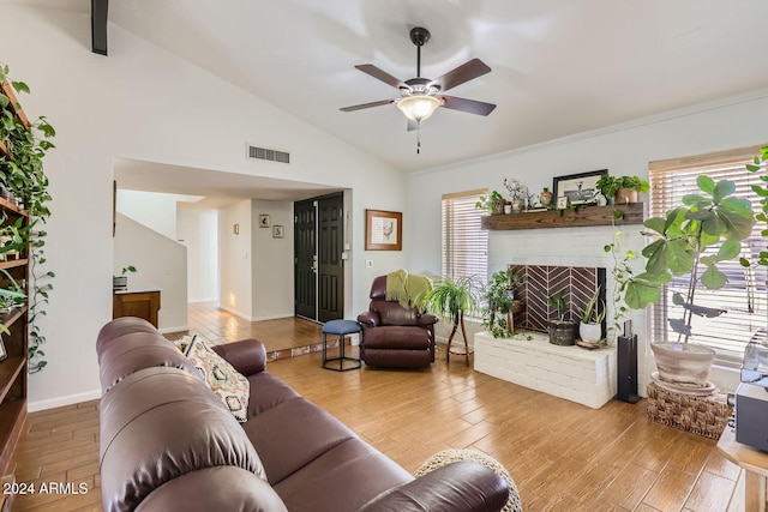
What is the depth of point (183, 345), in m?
2.014
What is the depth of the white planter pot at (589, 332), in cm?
328.9
